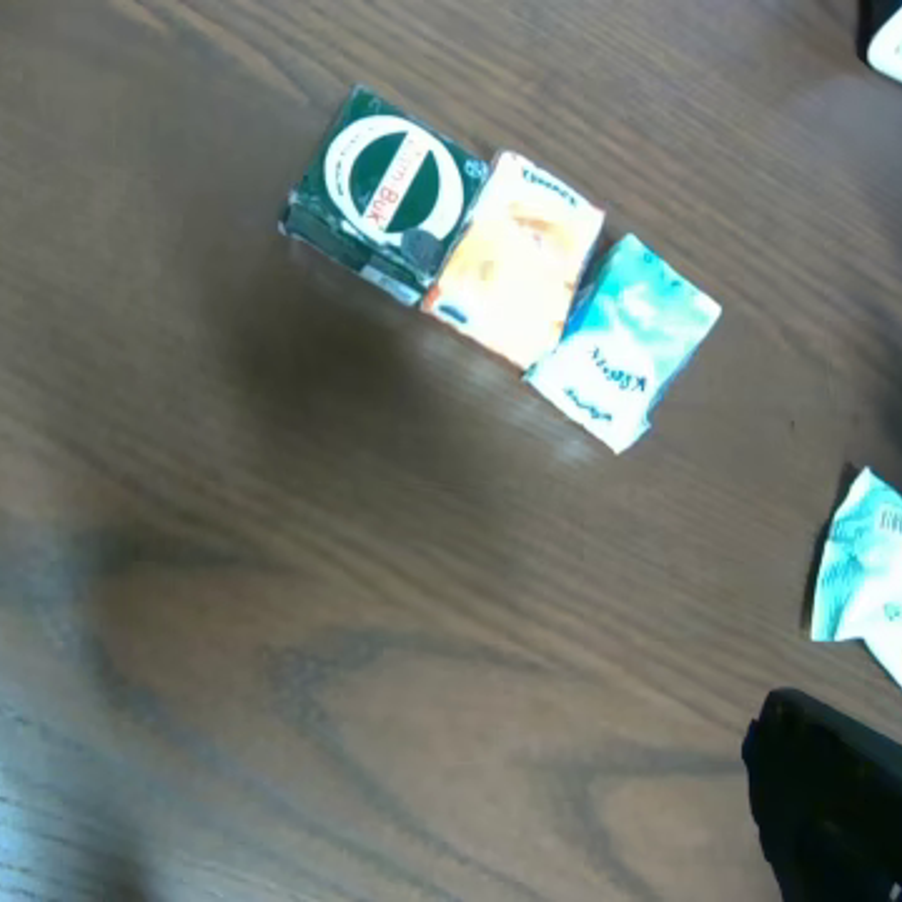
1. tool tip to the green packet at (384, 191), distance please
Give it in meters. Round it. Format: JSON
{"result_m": 0.25}
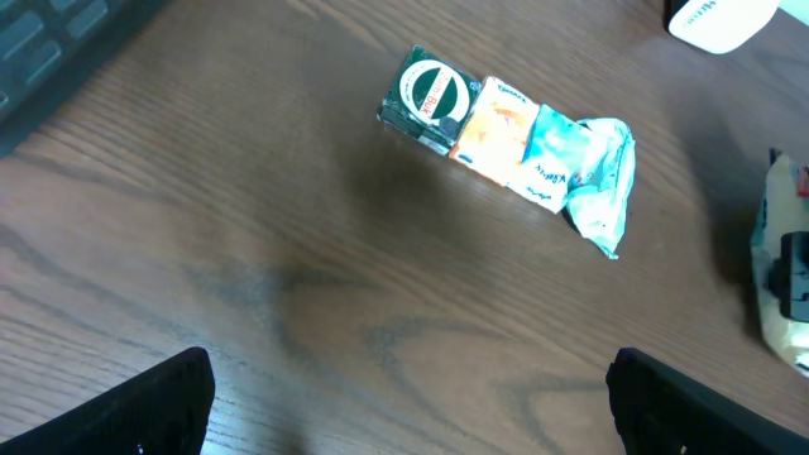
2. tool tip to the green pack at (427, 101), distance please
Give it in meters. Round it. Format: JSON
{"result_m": 0.25}
